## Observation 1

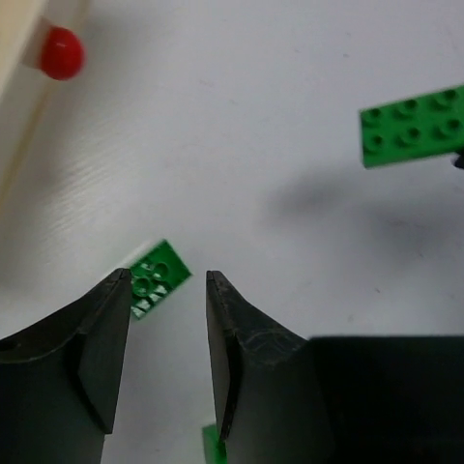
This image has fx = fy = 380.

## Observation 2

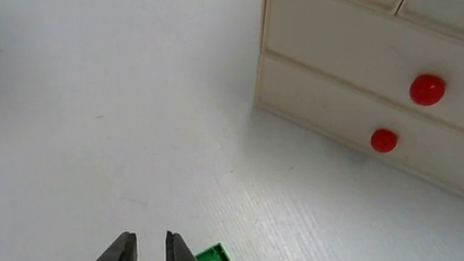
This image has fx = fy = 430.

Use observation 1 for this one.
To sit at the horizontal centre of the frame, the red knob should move right.
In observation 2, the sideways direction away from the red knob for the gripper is left.
